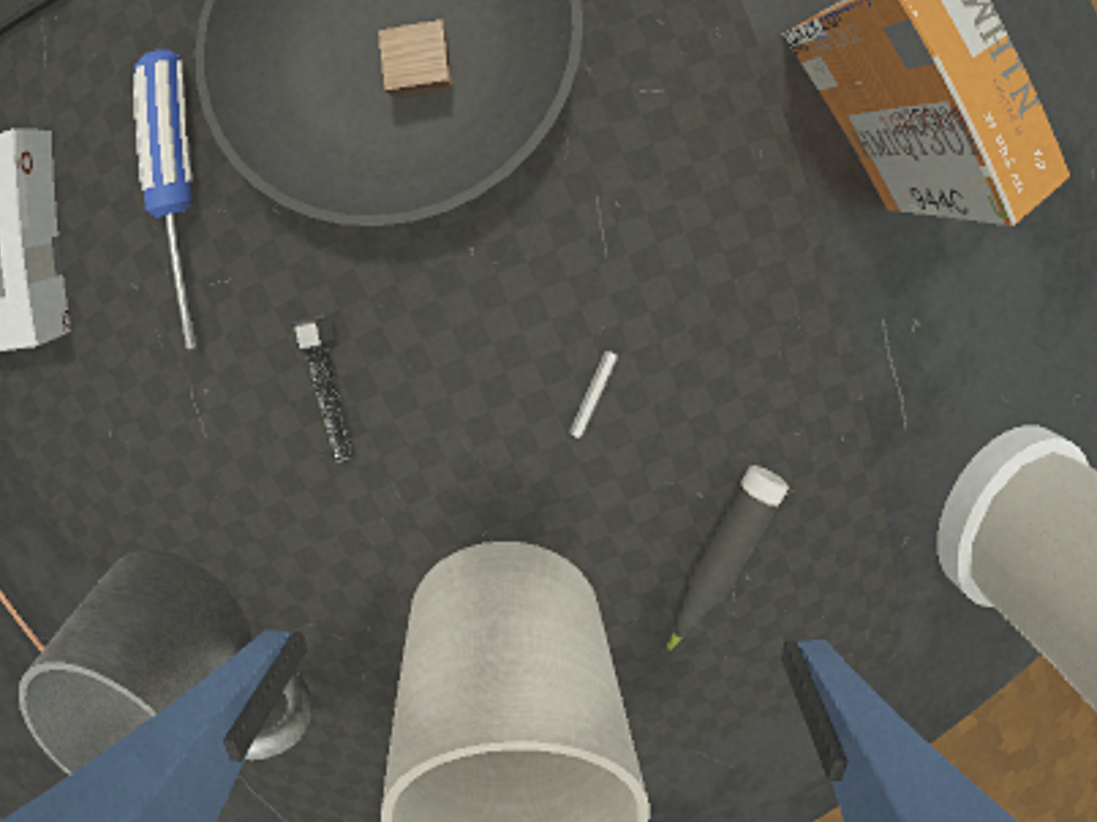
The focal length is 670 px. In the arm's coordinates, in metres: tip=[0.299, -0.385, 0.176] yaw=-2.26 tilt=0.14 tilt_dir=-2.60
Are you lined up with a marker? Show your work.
Marker: pixel (730, 545)
Spot straight below the gripper: (516, 431)
Error right in the picture ~ 0.077 m
Error up in the picture ~ -0.044 m
Picture right, in the arm's axes = (cos(yaw), sin(yaw)) = (cos(-2.26), sin(-2.26)) = (-0.636, -0.772)
Picture up, in the arm's axes = (-sin(yaw), cos(yaw)) = (0.772, -0.636)
Move = error right * picture right + error up * picture up = 0.077 * (-0.636, -0.772) + (-0.044) * (0.772, -0.636) = (-0.083, -0.031) m
Target = tip + move = (0.299, -0.385) + (-0.083, -0.031) = (0.216, -0.416) m
Distance to move = sqrt((-0.083)**2 + (-0.031)**2) = 0.089 m
Lined up (within 0.02 m)? 0.089 >= 0.02, so no
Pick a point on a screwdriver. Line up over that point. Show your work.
Screwdriver: pixel (164, 153)
Spot straight below the gripper: (516, 431)
Error right in the picture ~ -0.113 m
Error up in the picture ~ 0.106 m
Picture right, in the arm's axes = (cos(yaw), sin(yaw)) = (cos(-2.26), sin(-2.26)) = (-0.636, -0.772)
Picture up, in the arm's axes = (-sin(yaw), cos(yaw)) = (0.772, -0.636)
Move = error right * picture right + error up * picture up = -0.113 * (-0.636, -0.772) + 0.106 * (0.772, -0.636) = (0.154, 0.020) m
Target = tip + move = (0.299, -0.385) + (0.154, 0.020) = (0.453, -0.365) m
Distance to move = sqrt(0.154**2 + 0.020**2) = 0.155 m
Already lined up (within 0.02 m)? 0.155 >= 0.02, so no
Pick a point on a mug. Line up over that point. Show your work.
Mug: pixel (504, 689)
Spot straight below the gripper: (516, 431)
Error right in the picture ~ -0.009 m
Error up in the picture ~ -0.044 m
Picture right, in the arm's axes = (cos(yaw), sin(yaw)) = (cos(-2.26), sin(-2.26)) = (-0.636, -0.772)
Picture up, in the arm's axes = (-sin(yaw), cos(yaw)) = (0.772, -0.636)
Move = error right * picture right + error up * picture up = -0.009 * (-0.636, -0.772) + (-0.044) * (0.772, -0.636) = (-0.028, 0.035) m
Target = tip + move = (0.299, -0.385) + (-0.028, 0.035) = (0.271, -0.350) m
Distance to move = sqrt((-0.028)**2 + 0.035**2) = 0.045 m
Already lined up (within 0.02 m)? 0.045 >= 0.02, so no
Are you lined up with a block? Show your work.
Block: pixel (415, 58)
Spot straight below the gripper: (516, 431)
Error right in the picture ~ -0.028 m
Error up in the picture ~ 0.125 m
Picture right, in the arm's axes = (cos(yaw), sin(yaw)) = (cos(-2.26), sin(-2.26)) = (-0.636, -0.772)
Picture up, in the arm's axes = (-sin(yaw), cos(yaw)) = (0.772, -0.636)
Move = error right * picture right + error up * picture up = -0.028 * (-0.636, -0.772) + 0.125 * (0.772, -0.636) = (0.114, -0.058) m
Target = tip + move = (0.299, -0.385) + (0.114, -0.058) = (0.413, -0.443) m
Distance to move = sqrt(0.114**2 + (-0.058)**2) = 0.128 m
Lined up (within 0.02 m)? 0.128 >= 0.02, so no
